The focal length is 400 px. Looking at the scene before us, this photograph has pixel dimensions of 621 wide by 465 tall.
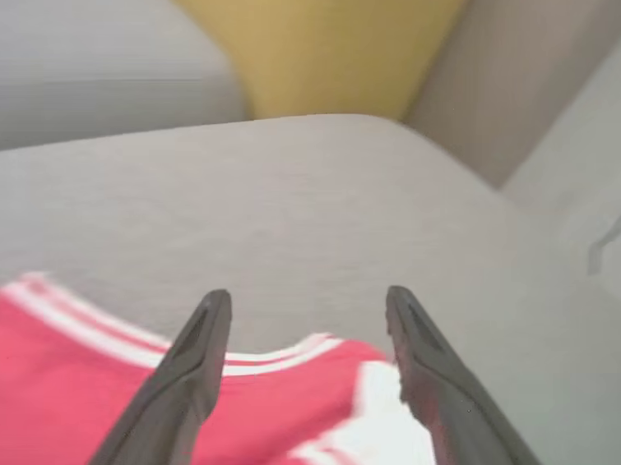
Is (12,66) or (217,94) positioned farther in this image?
(217,94)

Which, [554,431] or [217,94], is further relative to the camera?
[217,94]

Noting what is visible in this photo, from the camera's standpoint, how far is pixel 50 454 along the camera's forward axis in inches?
6.52

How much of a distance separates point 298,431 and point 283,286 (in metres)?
0.11

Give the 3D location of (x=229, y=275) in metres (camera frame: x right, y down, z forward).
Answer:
(-0.057, 0.030, 0.281)

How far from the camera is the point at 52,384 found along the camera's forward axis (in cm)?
18.5

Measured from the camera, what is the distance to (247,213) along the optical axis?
1.125ft

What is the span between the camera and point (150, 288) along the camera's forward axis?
0.25m

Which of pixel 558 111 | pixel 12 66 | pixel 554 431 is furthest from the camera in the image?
pixel 558 111

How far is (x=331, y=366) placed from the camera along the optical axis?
234mm

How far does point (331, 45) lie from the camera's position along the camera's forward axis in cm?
62.1

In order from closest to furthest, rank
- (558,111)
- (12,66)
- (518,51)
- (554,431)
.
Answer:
1. (554,431)
2. (12,66)
3. (518,51)
4. (558,111)

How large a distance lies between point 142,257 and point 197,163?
0.463 ft

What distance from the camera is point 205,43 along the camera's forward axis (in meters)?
0.60

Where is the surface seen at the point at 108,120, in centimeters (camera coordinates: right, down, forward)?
(-25.6, -14.2, 51.6)

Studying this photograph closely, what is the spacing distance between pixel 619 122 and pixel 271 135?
67.4 cm

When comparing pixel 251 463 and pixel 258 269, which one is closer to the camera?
pixel 251 463

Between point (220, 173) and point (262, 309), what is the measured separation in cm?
16.1

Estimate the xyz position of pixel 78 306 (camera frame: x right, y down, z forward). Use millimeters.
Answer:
(-131, 42, 222)

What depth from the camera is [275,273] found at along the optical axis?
29.9cm

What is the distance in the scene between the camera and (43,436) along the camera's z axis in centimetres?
17.0

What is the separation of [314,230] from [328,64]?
38.6 centimetres

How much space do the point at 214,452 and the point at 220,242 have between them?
0.16 m
